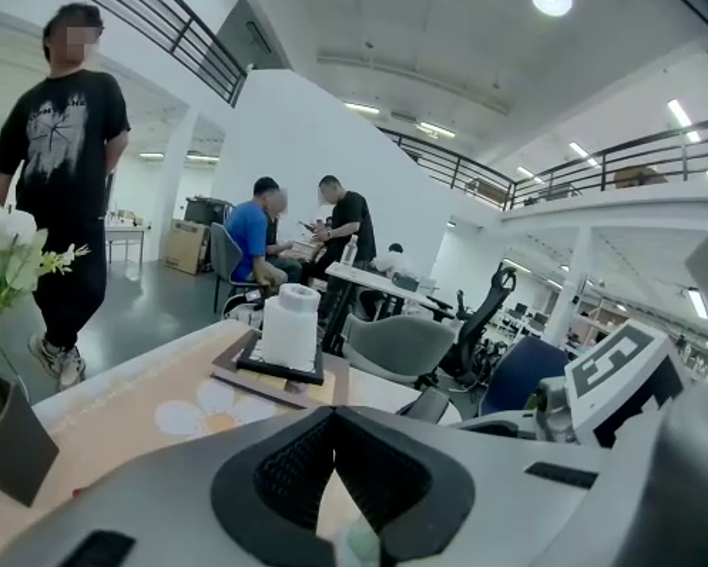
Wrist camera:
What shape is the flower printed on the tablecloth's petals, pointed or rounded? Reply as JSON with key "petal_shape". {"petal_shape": "rounded"}
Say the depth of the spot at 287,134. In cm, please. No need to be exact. ~276 cm
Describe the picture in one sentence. A wide-angle gripper view of a bright two-level workspace, with a white roll-like object on a table in front and several people sitting and standing behind it.
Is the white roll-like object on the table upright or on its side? upright
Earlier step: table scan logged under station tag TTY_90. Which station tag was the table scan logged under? TTY_90
